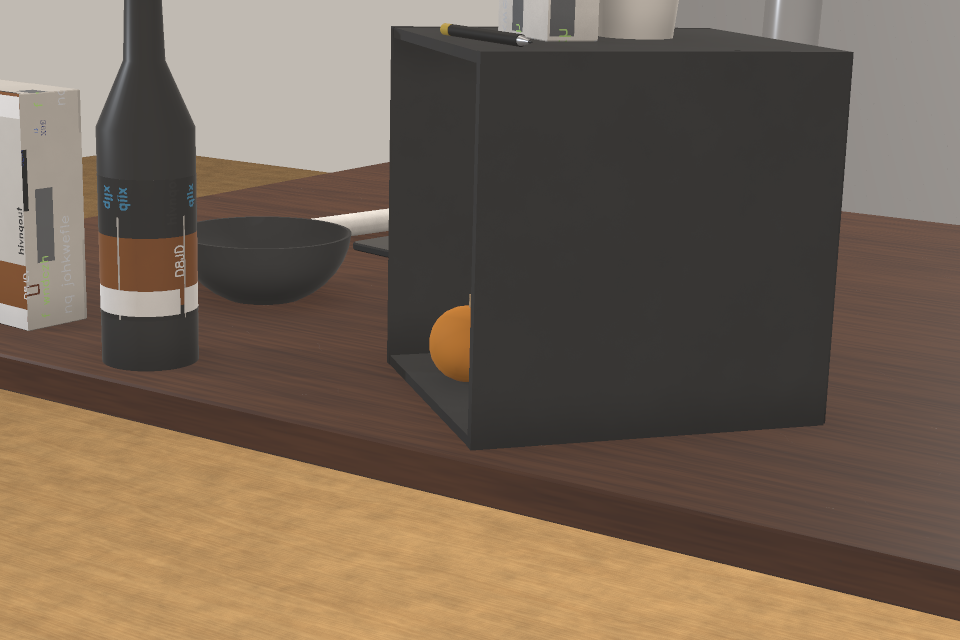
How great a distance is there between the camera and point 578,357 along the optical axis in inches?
44.59

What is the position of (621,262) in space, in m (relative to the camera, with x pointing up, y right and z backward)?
(0.039, 0.096, -1.125)

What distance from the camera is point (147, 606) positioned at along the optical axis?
2706 mm

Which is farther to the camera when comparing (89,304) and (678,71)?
(89,304)

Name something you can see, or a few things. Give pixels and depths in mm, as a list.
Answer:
- pen [485, 35]: 1145 mm

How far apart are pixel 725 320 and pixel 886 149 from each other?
157.79 inches

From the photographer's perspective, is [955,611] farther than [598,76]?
No

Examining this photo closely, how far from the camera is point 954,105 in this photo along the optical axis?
468.8 centimetres

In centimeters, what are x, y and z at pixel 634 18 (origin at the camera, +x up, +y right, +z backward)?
(21.9, 11.2, -120.7)

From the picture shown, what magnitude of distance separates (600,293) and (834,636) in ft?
5.548

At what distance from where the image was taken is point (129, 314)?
1.286 metres

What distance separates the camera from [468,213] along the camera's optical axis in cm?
132.4

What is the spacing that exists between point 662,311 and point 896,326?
44.1 cm

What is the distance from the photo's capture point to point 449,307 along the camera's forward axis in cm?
133.8

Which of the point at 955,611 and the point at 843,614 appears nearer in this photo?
the point at 955,611

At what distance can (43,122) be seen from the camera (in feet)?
4.544

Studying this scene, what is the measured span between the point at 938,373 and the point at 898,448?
218 millimetres

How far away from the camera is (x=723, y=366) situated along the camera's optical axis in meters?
1.167
